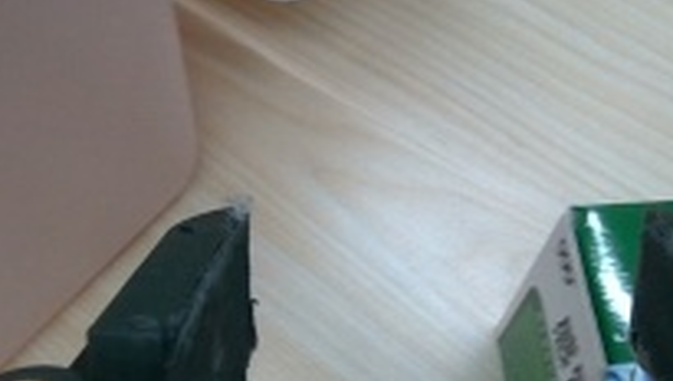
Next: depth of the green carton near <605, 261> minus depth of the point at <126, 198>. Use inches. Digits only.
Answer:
-2.6
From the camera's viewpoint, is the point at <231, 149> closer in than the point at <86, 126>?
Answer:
no
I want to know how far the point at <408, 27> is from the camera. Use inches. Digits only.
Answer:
11.5
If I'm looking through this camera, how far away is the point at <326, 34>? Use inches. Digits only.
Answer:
11.3
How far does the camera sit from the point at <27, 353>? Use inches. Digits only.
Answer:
8.5
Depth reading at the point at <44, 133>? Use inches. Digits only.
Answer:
6.8
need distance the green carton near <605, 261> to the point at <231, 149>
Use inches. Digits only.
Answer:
5.7
